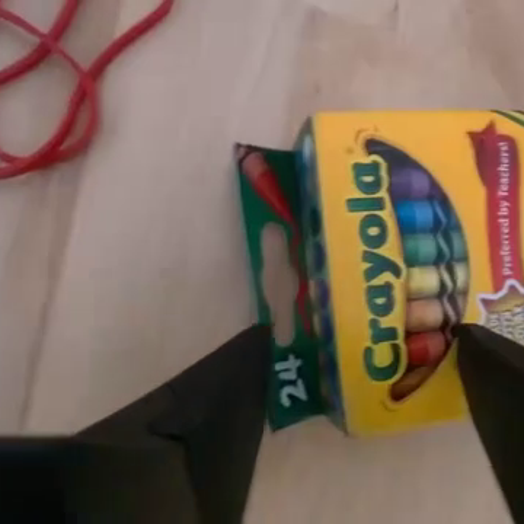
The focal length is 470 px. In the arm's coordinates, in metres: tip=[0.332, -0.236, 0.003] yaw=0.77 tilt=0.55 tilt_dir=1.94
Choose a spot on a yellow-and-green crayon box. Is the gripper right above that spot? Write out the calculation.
Yellow-and-green crayon box: at (495, 249)
Where the gripper would land: (369, 348)
Gap right in the picture ~ 0.025 m
Gap up in the picture ~ 0.022 m
Picture right, in the arm's axes = (cos(yaw), sin(yaw)) = (cos(0.77), sin(0.77)) = (0.718, 0.696)
Picture up, in the arm's axes = (-sin(yaw), cos(yaw)) = (-0.696, 0.718)
Move = gap right * picture right + gap up * picture up = 0.025 * (0.718, 0.696) + 0.022 * (-0.696, 0.718) = (0.003, 0.033) m
Target = tip + move = (0.332, -0.236) + (0.003, 0.033) = (0.335, -0.203) m
Length of the move = sqrt(0.003**2 + 0.033**2) = 0.033 m
Lined up (within 0.02 m)? 0.033 >= 0.02, so no
